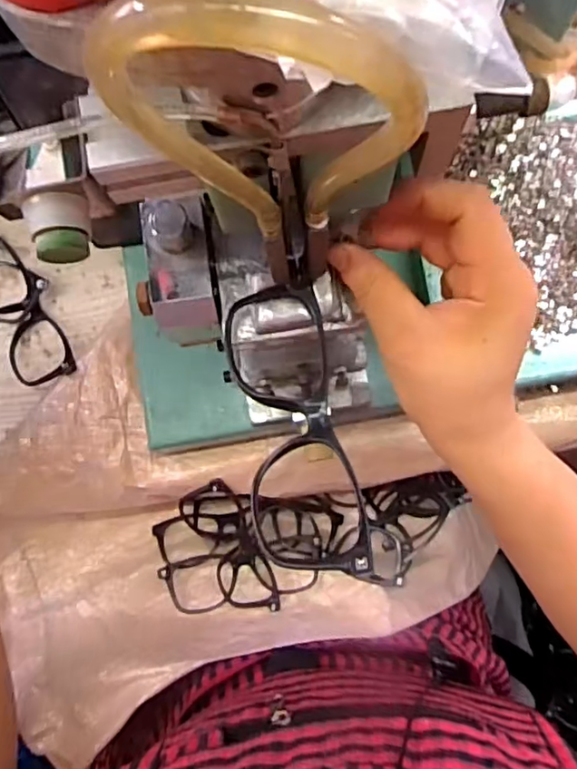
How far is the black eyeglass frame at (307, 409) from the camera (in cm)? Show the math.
Edge pixels: (271, 286), (319, 572)
Actual size ≈ 13.3 cm
Size in pixels = √((319 - 271)² + (572 - 286)²) = 290 px
Focal length ≈ 610 px
Distance = focal length · actual size / size in pixels = 610 · 13.3 / 290 = 28.0 cm
